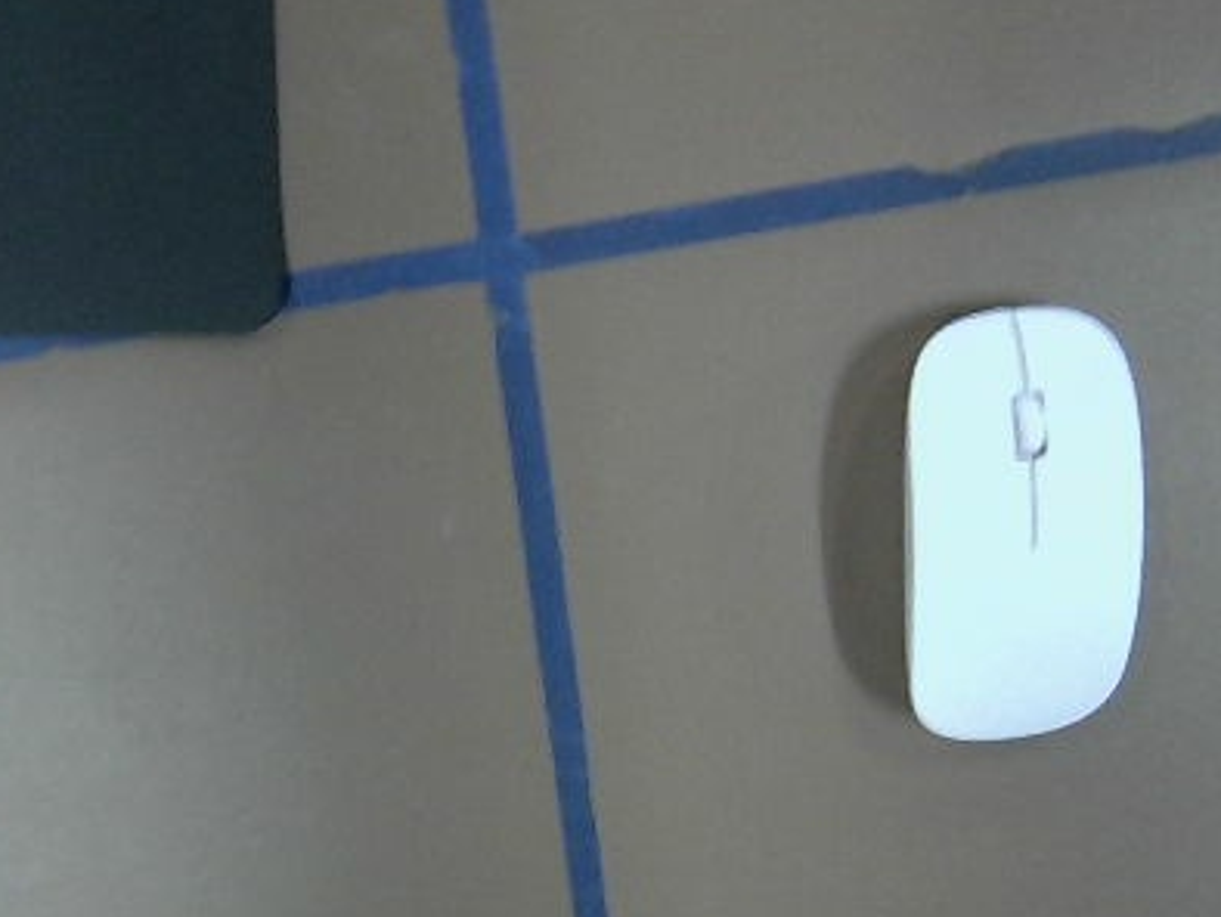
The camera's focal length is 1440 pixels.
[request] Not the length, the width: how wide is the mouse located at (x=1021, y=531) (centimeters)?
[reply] Just about 5.8 cm.
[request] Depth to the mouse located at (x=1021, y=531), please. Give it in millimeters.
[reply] That's 356 mm.
